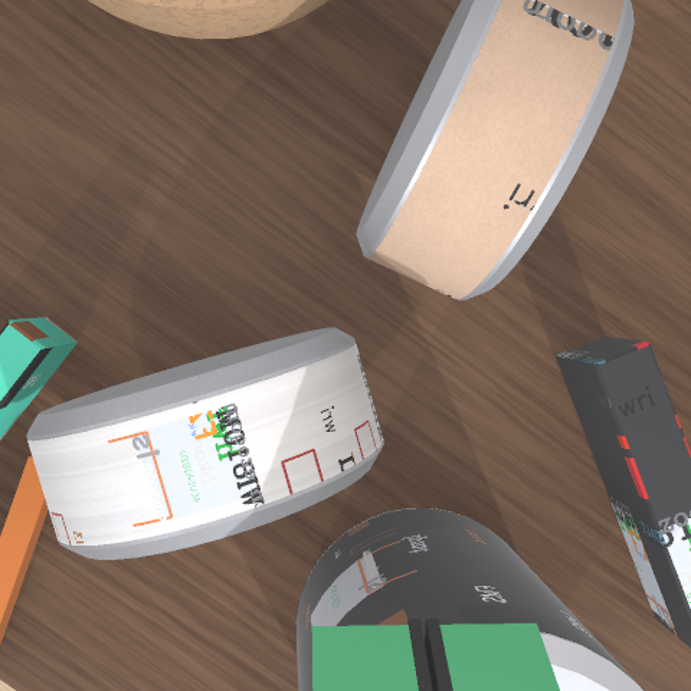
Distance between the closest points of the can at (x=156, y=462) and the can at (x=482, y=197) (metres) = 0.020 meters
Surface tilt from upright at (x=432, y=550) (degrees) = 0°
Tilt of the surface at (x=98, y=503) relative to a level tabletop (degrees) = 34°
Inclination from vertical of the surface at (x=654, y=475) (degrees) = 90°
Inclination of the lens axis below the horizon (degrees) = 85°
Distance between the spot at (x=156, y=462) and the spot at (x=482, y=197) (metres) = 0.089 meters
